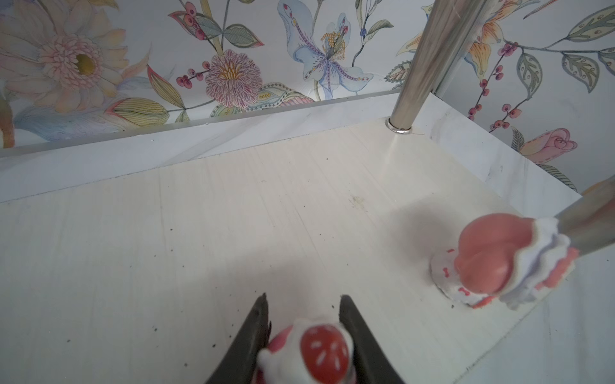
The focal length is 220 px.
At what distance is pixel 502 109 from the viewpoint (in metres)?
0.43

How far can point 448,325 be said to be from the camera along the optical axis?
125mm

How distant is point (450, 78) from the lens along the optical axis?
0.51m

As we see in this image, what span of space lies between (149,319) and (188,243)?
1.62 inches

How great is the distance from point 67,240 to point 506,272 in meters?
0.24

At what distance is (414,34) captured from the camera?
0.44m

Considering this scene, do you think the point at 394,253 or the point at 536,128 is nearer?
the point at 394,253

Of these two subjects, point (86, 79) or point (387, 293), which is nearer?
point (387, 293)

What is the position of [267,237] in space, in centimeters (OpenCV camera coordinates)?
(-2.5, 3.3, 14.7)

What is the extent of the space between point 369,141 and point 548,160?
41.0 centimetres

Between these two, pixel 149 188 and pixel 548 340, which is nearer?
pixel 149 188

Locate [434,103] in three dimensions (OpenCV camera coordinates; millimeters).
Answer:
(266, -159, 443)

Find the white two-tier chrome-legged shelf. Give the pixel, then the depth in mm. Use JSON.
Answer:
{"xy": [233, 216], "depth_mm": 155}

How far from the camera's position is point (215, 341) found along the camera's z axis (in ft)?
0.36

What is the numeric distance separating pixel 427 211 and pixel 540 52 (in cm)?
43.0

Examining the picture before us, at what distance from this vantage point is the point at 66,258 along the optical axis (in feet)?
0.41

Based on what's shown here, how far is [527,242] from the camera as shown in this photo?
96 millimetres

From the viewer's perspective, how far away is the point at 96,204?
0.488ft
